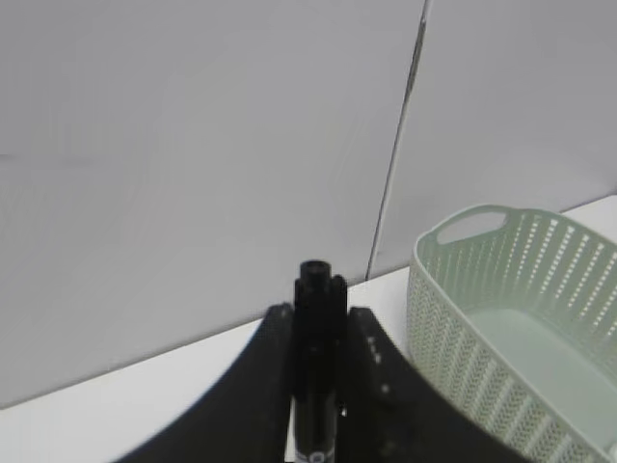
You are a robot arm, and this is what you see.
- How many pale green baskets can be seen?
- Just one.
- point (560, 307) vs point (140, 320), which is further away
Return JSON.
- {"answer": "point (560, 307)"}
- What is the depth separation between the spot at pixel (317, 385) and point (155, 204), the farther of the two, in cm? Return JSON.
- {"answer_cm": 15.2}
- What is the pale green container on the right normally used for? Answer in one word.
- Storage
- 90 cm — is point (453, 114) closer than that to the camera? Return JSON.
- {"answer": true}
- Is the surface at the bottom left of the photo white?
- Yes, it is white.
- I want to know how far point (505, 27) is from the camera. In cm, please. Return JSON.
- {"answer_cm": 32.1}
